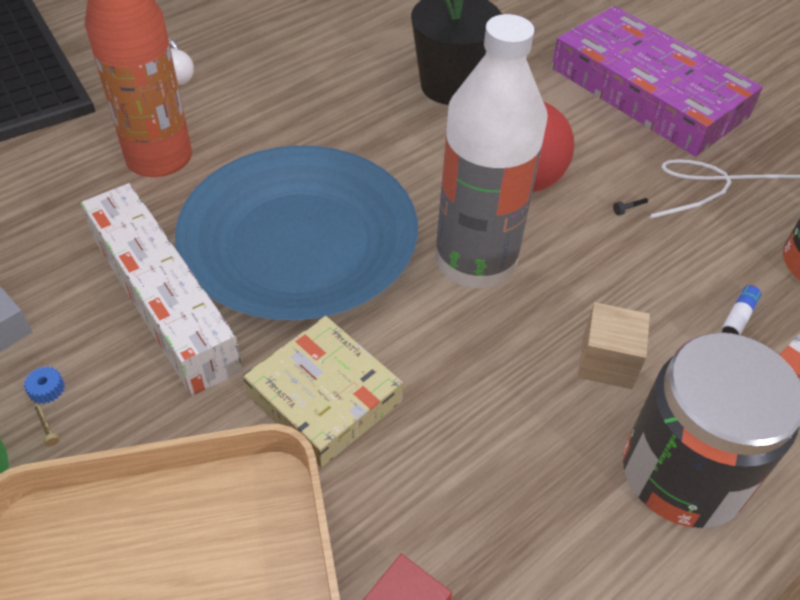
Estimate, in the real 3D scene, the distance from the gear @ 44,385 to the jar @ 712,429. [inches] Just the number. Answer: 17.4
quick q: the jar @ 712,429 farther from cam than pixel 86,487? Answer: No
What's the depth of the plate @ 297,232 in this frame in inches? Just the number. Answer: 27.6
